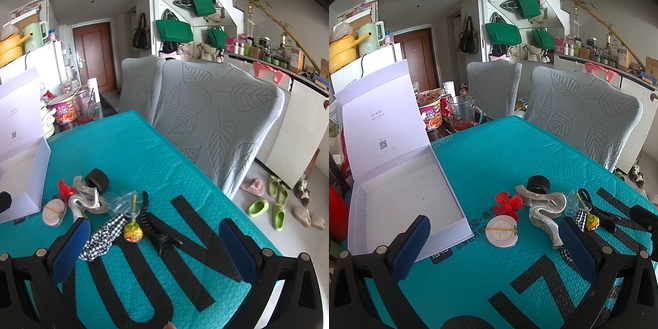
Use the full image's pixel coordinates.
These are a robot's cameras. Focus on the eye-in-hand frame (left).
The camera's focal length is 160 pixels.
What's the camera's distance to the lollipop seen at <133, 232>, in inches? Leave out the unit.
7.5
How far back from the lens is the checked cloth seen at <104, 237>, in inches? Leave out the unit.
7.3
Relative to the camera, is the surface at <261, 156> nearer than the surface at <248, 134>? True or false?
false
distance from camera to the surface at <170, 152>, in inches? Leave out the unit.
13.3
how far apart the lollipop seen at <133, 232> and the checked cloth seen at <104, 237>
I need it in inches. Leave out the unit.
1.7
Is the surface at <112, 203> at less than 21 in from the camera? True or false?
true
